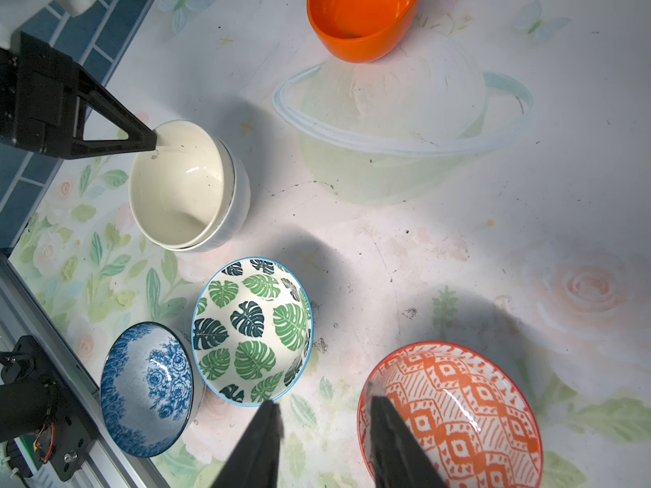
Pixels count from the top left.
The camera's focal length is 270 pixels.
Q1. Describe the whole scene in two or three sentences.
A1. Several bowls in different colours and patterns are spread over a pale surface printed with flowers and leaves, along with a clear one that has a pale blue rim. Dark gripper fingers reach in from the bottom edge, and another black robotic gripper is at the upper left, by a cream bowl stacked in another.

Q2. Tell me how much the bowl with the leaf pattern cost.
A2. I can't tell what the leaf-patterned bowl cost from a photo.

Q3. What depth does the camera see point (147, 306) at?
A3. approx. 0.345 metres

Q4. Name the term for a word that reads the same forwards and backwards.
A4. A palindrome

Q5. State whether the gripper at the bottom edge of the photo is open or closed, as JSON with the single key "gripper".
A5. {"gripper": "open"}

Q6. What's the z-distance of the white bowl at (238, 198) from the camera?
A6. approx. 0.270 metres

Q7. Assess if point (377, 113) is at a larger distance from the camera than point (391, 392). (Y/N)
A7. Y

